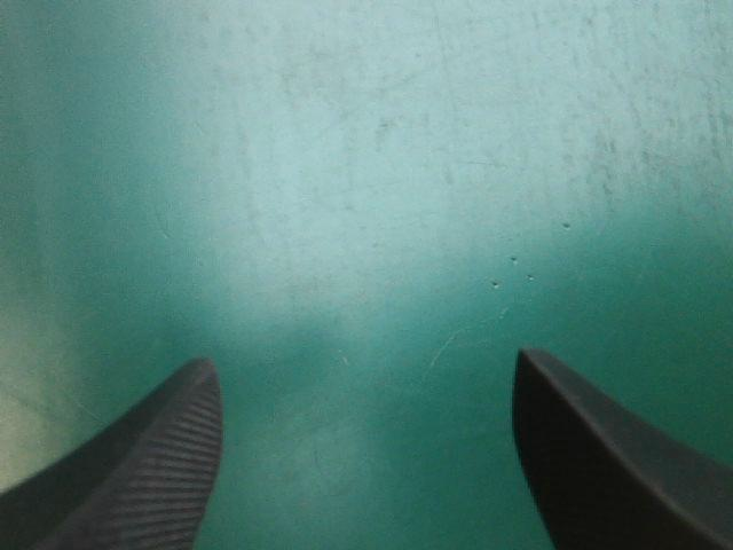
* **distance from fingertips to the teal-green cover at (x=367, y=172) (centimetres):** 12.6
